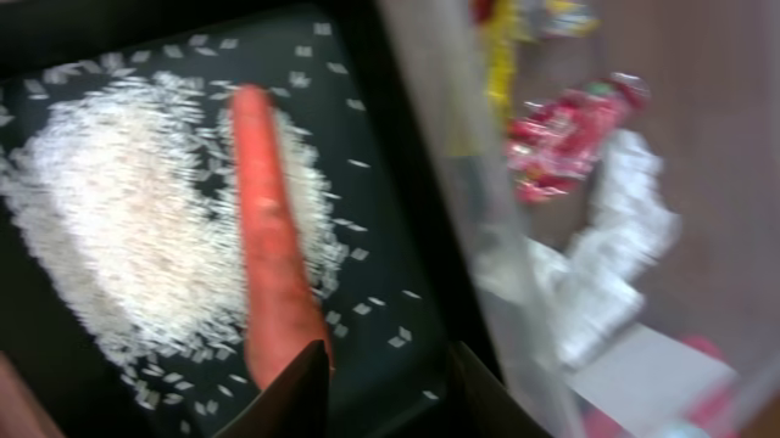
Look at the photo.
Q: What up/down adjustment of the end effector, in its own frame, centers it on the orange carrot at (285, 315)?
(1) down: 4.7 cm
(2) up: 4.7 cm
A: 1
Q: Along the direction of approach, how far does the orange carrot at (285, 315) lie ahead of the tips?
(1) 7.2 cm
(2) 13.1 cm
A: 1
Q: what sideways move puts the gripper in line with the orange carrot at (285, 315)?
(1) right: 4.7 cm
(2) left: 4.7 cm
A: 2
